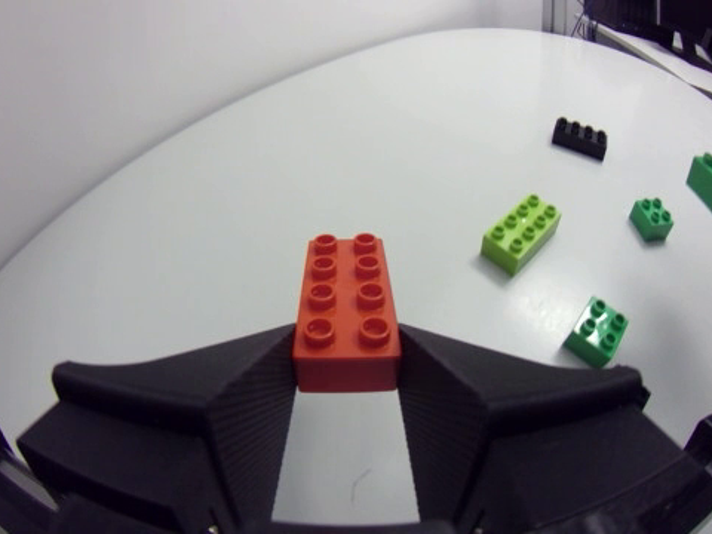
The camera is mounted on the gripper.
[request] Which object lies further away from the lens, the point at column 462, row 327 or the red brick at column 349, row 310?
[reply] the point at column 462, row 327
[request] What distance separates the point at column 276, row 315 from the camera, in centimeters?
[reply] 22.4 centimeters
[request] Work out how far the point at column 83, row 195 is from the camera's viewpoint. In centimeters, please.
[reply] 42.8 centimeters
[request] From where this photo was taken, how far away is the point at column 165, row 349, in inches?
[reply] 8.6 inches
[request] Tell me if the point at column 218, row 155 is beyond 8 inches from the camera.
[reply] yes
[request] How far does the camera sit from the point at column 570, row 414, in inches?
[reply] 1.6 inches
